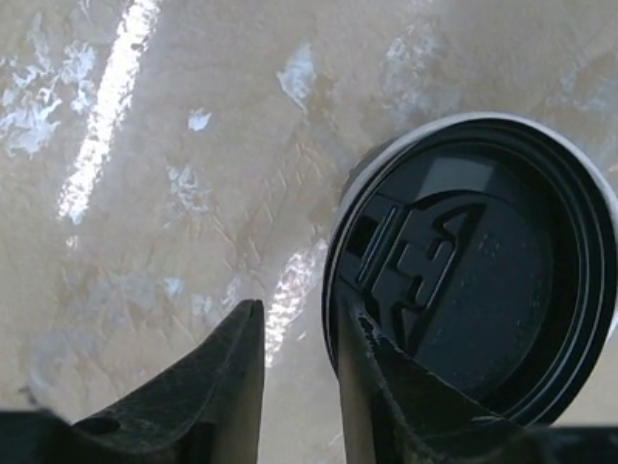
Of the two, the takeout coffee located at 479,262 and the spot at 50,376, which is closest to the camera?
Answer: takeout coffee located at 479,262
Depth ordering question: the spot at 334,333 in front of the spot at 448,330 relative to the camera? Write 1 for yes and 0 for no.
Answer: 1
If I'm looking through this camera, how far away is the spot at 3,364? (Unit: m) Number only.
Answer: 0.289
Depth reading at the spot at 146,164? (Unit: m) Number only.
Answer: 0.272
What distance is the spot at 471,443 from the camera at? (Unit: m) Number only.
Answer: 0.040
Q: distance between the takeout coffee located at 479,262 and the spot at 334,333? (Unit: m) Number only.
Answer: 0.050
What's the depth of the spot at 425,25 in this frame? (Unit: m) Number only.
Answer: 0.264
What is the distance between the spot at 3,364 and the spot at 471,443, measured point to point? (Unit: m) Number only.
Answer: 0.300
